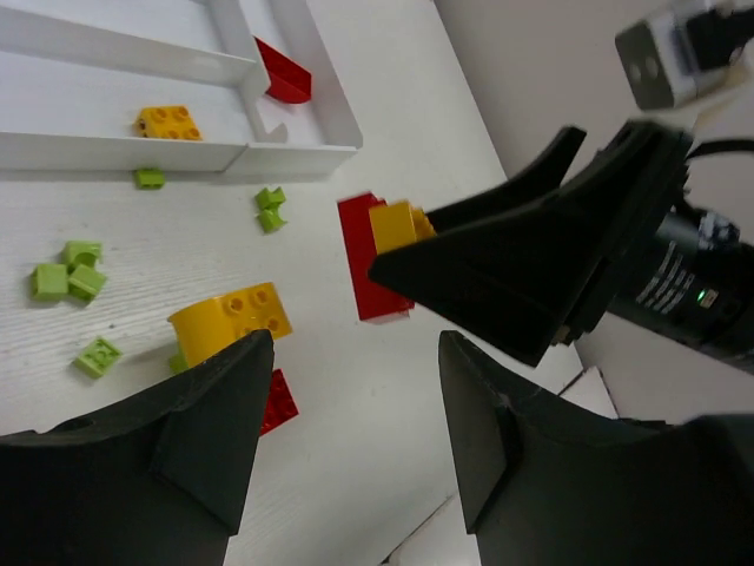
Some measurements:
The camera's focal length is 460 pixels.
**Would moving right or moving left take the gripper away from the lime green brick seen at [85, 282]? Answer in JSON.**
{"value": "right"}

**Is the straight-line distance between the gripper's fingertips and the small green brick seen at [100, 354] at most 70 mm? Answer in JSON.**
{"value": false}

